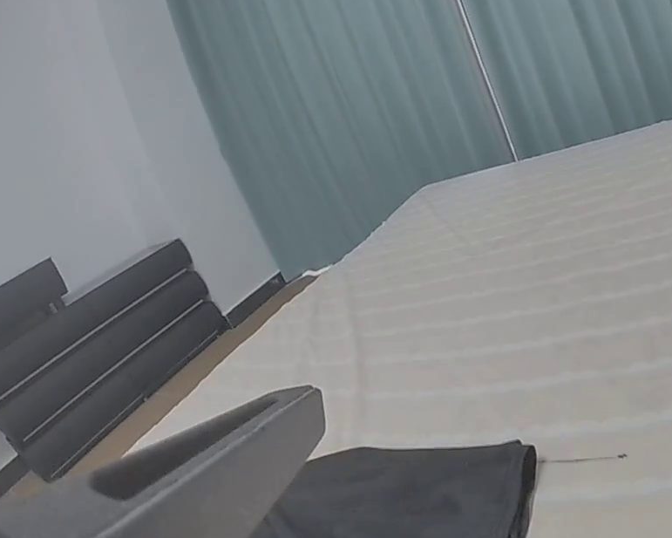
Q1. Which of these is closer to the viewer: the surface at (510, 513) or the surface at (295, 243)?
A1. the surface at (510, 513)

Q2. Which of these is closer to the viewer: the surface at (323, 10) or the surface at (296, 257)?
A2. the surface at (323, 10)

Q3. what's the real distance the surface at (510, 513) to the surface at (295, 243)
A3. roughly 2.39 metres

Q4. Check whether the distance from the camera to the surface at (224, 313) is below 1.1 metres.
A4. no

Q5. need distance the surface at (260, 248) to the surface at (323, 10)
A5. roughly 1.41 metres

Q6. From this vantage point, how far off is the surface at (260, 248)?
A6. roughly 2.80 metres

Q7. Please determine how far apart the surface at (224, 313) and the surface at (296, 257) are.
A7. roughly 0.51 metres

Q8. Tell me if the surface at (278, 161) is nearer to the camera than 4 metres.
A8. yes

